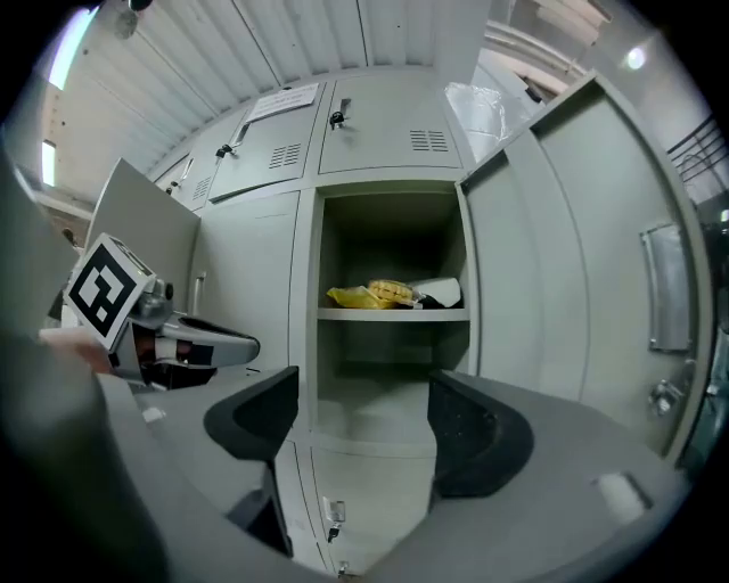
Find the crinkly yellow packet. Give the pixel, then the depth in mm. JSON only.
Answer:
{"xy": [373, 297], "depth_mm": 320}

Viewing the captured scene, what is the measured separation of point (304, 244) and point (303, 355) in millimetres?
173

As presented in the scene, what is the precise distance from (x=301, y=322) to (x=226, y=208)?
0.302m

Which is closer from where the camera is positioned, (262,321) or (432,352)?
(262,321)

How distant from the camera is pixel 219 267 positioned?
0.275 meters

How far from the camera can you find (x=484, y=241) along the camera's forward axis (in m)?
0.214

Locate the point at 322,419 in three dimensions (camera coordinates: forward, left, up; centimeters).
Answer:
(26.6, 7.4, -24.1)

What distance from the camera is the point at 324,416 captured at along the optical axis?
0.276 meters

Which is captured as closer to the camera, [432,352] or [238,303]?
[238,303]

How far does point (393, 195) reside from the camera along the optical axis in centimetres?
28.7

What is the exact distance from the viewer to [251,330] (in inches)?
10.05

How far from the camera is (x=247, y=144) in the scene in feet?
1.022

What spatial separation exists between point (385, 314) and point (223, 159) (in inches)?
22.16

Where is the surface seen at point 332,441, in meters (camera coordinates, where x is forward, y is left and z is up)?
(0.219, 0.050, -0.244)

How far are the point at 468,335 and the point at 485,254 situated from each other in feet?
0.598

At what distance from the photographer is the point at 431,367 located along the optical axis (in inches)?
21.55

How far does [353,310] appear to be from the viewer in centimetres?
29.4

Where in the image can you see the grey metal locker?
[570,251]

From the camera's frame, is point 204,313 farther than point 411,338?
No
